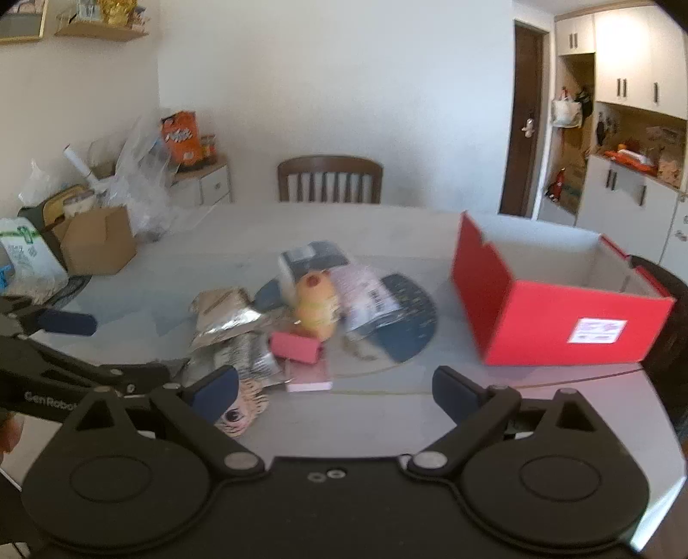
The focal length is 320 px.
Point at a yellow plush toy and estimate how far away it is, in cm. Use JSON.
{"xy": [316, 308], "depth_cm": 32.6}
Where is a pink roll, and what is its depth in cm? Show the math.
Location: (296, 347)
Edges: (269, 341), (319, 354)
Apparent size = sqrt((319 - 269)**2 + (354 - 341)**2) = 52 px
True size ~ 5.4 cm
Distance = focal length * true size / apparent size = 320 * 5.4 / 52 = 33.2 cm
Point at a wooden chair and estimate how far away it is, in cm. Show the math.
Location: (329, 179)
Edges: (277, 177), (382, 180)
Apparent size = sqrt((382 - 277)**2 + (180 - 177)**2) = 105 px
True size ~ 45.0 cm
Distance = focal length * true size / apparent size = 320 * 45.0 / 105 = 137.1 cm
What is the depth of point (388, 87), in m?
1.13
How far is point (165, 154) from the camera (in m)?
0.68
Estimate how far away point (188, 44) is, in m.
1.01
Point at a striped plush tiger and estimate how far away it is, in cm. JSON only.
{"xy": [241, 413], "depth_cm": 24.7}
